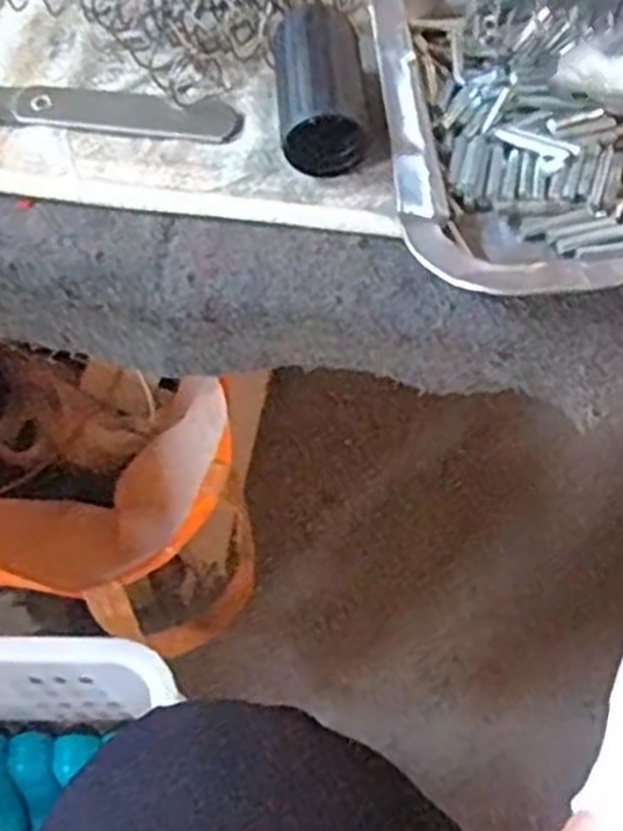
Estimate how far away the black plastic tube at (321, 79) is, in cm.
34.9
